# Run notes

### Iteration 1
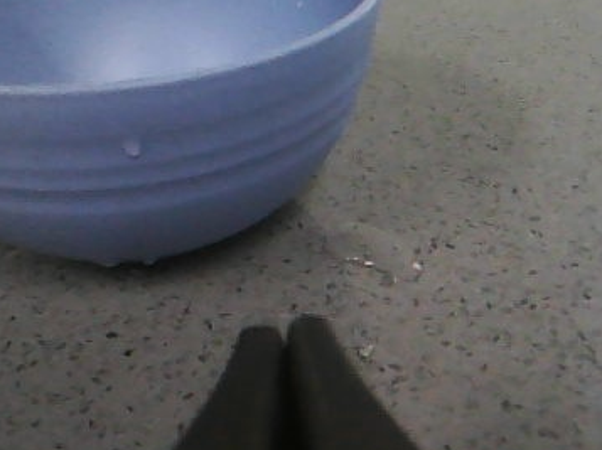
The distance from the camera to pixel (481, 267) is 23.9 cm.
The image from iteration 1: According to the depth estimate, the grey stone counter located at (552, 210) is 26.3 cm from the camera.
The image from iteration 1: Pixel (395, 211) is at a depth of 26.4 cm.

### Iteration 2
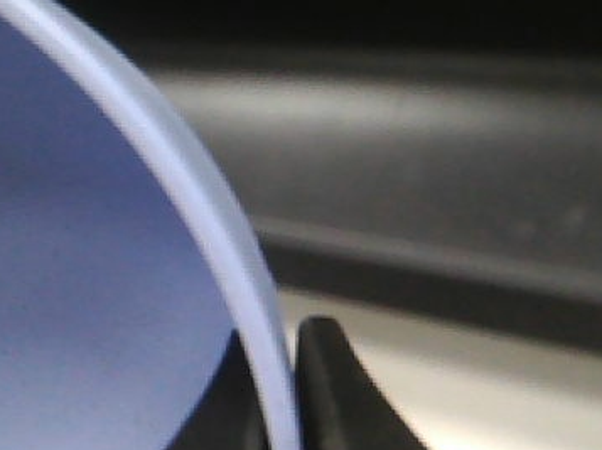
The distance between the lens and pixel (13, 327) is 15.1 cm.
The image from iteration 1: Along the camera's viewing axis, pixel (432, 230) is 25.5 cm out.
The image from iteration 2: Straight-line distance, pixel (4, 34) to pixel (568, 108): 25.0 cm.
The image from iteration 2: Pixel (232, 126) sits 38.3 cm from the camera.
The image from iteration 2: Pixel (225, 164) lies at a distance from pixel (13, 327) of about 23.1 cm.
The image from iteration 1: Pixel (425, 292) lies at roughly 23.0 cm from the camera.
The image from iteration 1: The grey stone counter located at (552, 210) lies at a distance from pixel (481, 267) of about 4.0 cm.
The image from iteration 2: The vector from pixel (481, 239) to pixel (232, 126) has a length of 13.2 cm.
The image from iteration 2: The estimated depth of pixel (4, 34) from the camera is 12.0 cm.
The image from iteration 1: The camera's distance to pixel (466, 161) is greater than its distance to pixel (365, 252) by 4.3 cm.
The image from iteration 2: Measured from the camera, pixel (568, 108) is 32.1 cm away.
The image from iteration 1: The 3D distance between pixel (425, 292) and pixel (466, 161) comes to 7.6 cm.
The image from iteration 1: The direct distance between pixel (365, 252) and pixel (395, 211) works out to 2.4 cm.
